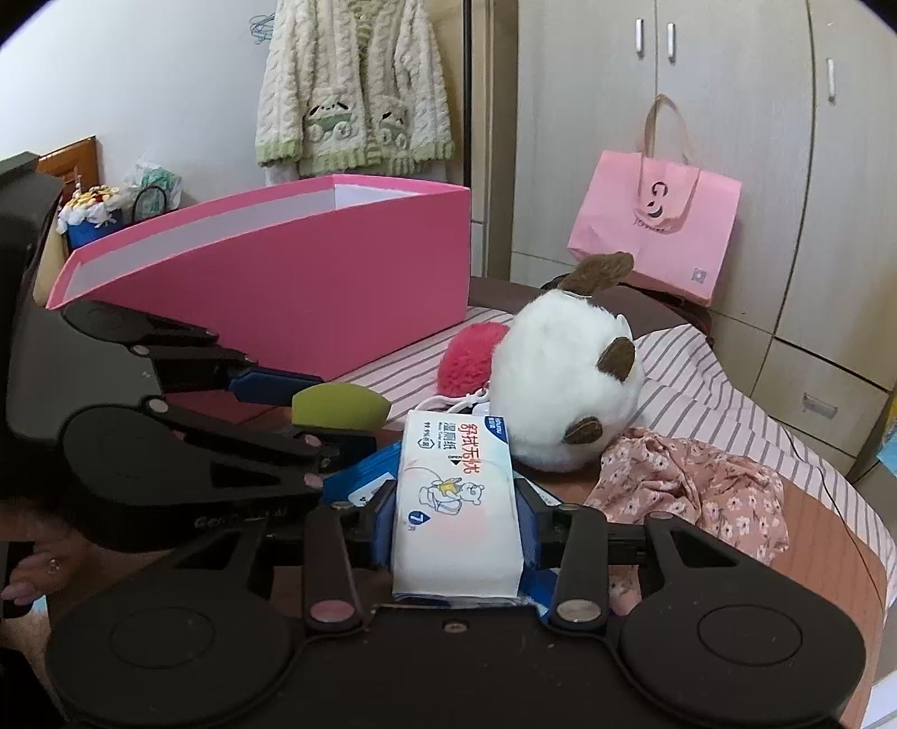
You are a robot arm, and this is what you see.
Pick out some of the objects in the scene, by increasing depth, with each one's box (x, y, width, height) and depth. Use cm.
- pink floral cloth: [585, 428, 204, 187]; 12.1 cm
- white plush toy: [489, 253, 155, 219]; 16.6 cm
- blue plastic packet: [322, 442, 239, 177]; 17.0 cm
- pink box: [48, 175, 422, 205]; 22.9 cm
- red fluffy pom-pom: [437, 322, 71, 76]; 23.0 cm
- striped cloth: [341, 307, 556, 299]; 31.4 cm
- pink paper bag: [567, 95, 174, 211]; 65.2 cm
- white knitted cardigan: [256, 0, 198, 176]; 82.5 cm

